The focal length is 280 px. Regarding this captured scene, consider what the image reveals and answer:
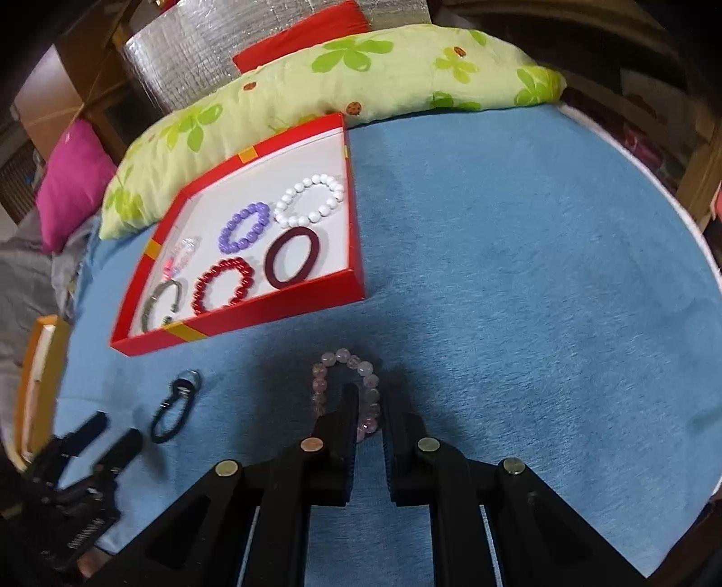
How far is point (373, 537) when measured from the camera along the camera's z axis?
4.08 inches

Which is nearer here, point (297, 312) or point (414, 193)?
point (297, 312)

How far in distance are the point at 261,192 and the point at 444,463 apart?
29.7cm

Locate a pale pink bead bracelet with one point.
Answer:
[343,357]

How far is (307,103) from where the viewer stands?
0.253 metres

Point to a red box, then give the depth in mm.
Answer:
(253,316), 170 mm

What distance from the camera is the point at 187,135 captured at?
26.7cm

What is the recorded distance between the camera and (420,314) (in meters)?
0.153

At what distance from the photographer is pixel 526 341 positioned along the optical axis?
0.129 metres

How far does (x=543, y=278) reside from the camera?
5.62 inches

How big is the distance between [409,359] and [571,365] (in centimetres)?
8.9

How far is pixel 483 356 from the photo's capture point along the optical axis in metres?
0.132

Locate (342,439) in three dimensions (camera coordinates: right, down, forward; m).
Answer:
(-0.007, 0.038, 0.081)

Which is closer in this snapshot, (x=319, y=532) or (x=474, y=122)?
(x=319, y=532)

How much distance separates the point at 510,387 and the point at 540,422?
24 mm

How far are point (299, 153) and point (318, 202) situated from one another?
0.125 meters

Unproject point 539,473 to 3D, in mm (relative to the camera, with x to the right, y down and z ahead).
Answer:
(81, 73, 96)

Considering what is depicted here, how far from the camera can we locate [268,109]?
255mm

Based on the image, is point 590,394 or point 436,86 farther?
point 436,86

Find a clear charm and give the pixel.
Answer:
(196, 379)
